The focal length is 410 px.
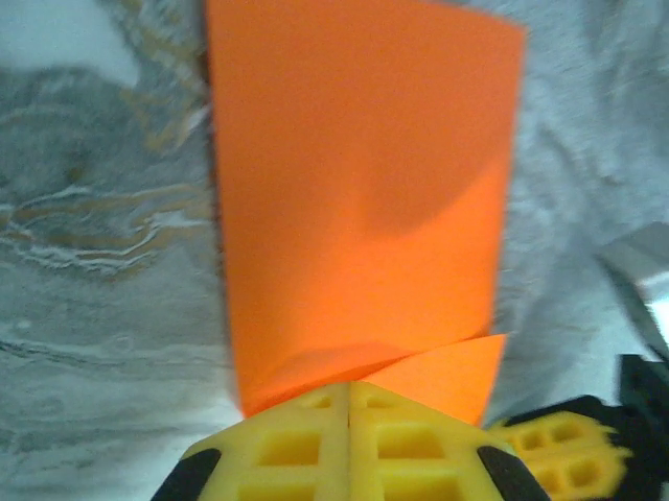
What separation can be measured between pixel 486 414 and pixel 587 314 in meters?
0.084

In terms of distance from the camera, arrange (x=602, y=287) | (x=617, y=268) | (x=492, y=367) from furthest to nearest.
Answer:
(x=602, y=287) → (x=492, y=367) → (x=617, y=268)

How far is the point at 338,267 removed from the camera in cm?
11.0

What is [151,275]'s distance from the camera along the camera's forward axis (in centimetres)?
8.4

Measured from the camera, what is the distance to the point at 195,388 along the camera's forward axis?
94mm

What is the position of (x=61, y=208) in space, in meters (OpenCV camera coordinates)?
(-0.050, -0.008, 0.073)

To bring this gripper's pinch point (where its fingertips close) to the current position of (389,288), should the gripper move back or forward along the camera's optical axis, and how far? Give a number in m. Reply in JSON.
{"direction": "forward", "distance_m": 0.029}

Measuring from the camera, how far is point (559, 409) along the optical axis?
6.31 inches

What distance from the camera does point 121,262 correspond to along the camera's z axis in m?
0.080

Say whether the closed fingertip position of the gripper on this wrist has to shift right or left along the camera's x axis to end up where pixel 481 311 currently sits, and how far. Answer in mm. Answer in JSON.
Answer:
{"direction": "right", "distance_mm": 50}

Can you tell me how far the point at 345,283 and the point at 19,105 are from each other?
7.8cm

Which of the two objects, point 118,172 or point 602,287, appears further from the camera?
point 602,287

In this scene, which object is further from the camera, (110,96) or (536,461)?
(536,461)

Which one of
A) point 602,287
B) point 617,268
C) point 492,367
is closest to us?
point 617,268

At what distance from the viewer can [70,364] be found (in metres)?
0.079

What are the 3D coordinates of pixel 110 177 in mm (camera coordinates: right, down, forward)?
(-43, -14, 76)

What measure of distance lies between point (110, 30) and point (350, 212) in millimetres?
64

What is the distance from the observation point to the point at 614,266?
0.420 feet

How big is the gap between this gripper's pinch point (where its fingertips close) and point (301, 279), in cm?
3.2

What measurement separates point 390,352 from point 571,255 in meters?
0.113

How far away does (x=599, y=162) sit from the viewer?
18.4cm

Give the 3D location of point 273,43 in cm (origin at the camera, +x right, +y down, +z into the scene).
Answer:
(-1.4, -4.5, 8.9)

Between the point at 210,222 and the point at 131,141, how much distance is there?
0.022 metres

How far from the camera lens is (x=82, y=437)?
0.082 m

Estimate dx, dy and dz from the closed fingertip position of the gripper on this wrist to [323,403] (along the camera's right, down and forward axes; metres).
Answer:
(-0.004, -0.005, -0.012)

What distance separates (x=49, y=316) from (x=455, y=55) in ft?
0.394
